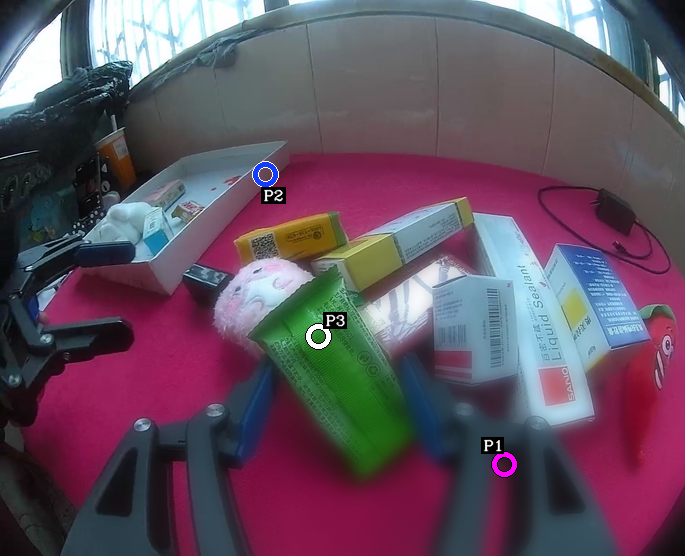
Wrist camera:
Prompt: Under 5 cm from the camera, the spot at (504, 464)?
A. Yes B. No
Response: B. No

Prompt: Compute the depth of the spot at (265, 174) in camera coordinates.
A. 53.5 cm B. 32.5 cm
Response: B. 32.5 cm

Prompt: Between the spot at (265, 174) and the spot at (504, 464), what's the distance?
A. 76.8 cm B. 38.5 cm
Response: B. 38.5 cm

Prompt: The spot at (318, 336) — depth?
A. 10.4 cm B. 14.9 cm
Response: A. 10.4 cm

